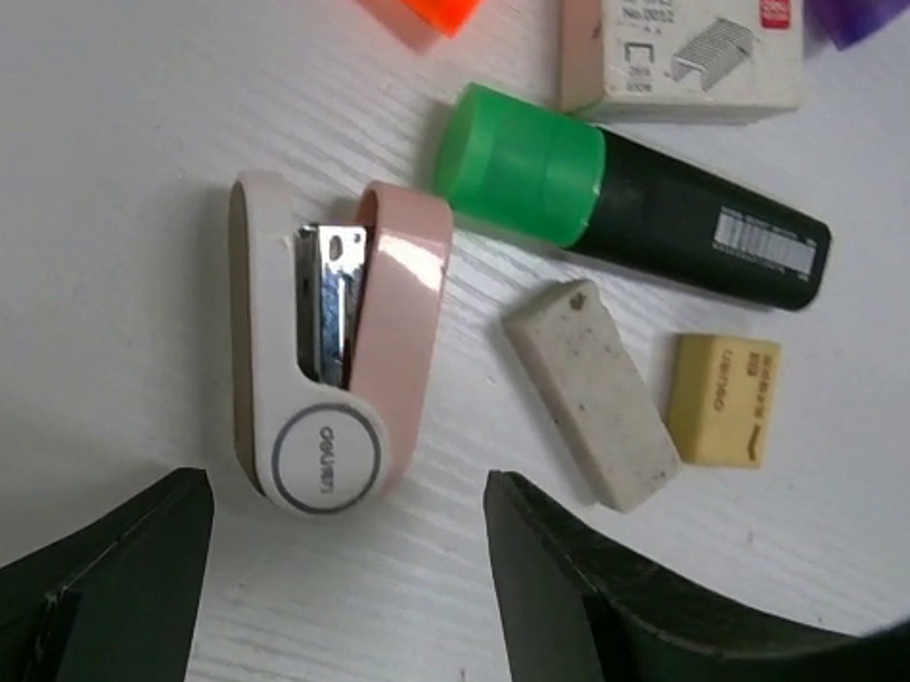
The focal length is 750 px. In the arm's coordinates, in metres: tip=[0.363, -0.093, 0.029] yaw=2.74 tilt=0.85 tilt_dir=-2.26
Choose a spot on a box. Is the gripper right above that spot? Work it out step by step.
Box: at (665, 43)
Where the gripper would land: (345, 485)
Offset right in the picture ≈ 0.072 m
Offset up in the picture ≈ 0.092 m
Picture right, in the arm's axes = (cos(yaw), sin(yaw)) = (cos(2.74), sin(2.74)) = (-0.920, 0.391)
Picture up, in the arm's axes = (-sin(yaw), cos(yaw)) = (-0.391, -0.920)
Move = offset right · picture right + offset up · picture up = 0.072 · (-0.920, 0.391) + 0.092 · (-0.391, -0.920) = (-0.102, -0.056) m
New position = tip + move = (0.363, -0.093) + (-0.102, -0.056) = (0.261, -0.149) m
Distance to move = √((-0.102)² + (-0.056)²) = 0.116 m
Lined up (within 0.02 m)? 0.116 ≥ 0.02, so no
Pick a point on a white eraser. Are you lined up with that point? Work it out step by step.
White eraser: at (585, 374)
Where the gripper would land: (345, 485)
Offset right in the picture ≈ 0.057 m
Offset up in the picture ≈ 0.021 m
Picture right, in the arm's axes = (cos(yaw), sin(yaw)) = (cos(2.74), sin(2.74)) = (-0.920, 0.391)
Picture up, in the arm's axes = (-sin(yaw), cos(yaw)) = (-0.391, -0.920)
Move = offset right · picture right + offset up · picture up = 0.057 · (-0.920, 0.391) + 0.021 · (-0.391, -0.920) = (-0.061, 0.003) m
New position = tip + move = (0.363, -0.093) + (-0.061, 0.003) = (0.302, -0.090) m
Distance to move = √((-0.061)² + 0.003²) = 0.061 m
Lined up (within 0.02 m)? 0.061 ≥ 0.02, so no
